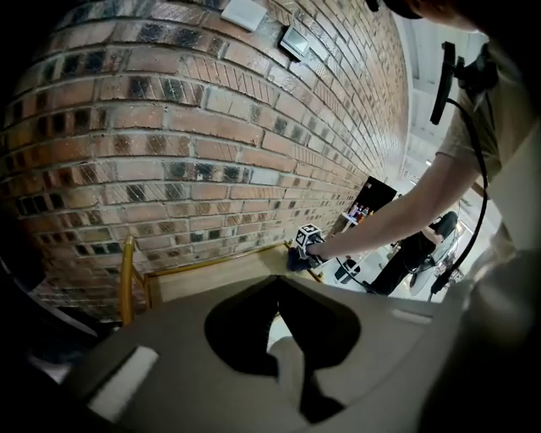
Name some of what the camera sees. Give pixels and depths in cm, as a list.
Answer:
- cloth [298, 258]: 52.4 cm

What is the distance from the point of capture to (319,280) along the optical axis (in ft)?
1.678

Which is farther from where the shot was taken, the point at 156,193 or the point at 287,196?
the point at 287,196

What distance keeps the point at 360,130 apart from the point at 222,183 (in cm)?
79.5

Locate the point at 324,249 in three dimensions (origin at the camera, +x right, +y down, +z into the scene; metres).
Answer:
(0.171, 0.114, 0.395)

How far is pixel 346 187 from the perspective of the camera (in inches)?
35.50

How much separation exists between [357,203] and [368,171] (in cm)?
35.4

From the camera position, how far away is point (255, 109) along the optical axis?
0.883 feet

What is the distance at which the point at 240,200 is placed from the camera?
426mm

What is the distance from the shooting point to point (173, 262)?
1.321 ft

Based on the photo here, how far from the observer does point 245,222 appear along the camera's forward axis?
509 mm

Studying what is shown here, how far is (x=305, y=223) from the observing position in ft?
2.802

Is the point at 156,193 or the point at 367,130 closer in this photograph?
the point at 156,193

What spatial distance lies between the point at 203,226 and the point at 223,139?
0.911ft

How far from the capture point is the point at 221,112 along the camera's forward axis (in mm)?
234

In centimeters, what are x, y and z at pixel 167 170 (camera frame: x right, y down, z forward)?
(-24.4, -10.4, 24.3)

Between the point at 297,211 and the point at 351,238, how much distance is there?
397 millimetres

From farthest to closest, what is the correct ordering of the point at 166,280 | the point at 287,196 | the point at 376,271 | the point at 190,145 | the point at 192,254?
the point at 376,271 > the point at 287,196 > the point at 192,254 > the point at 166,280 > the point at 190,145
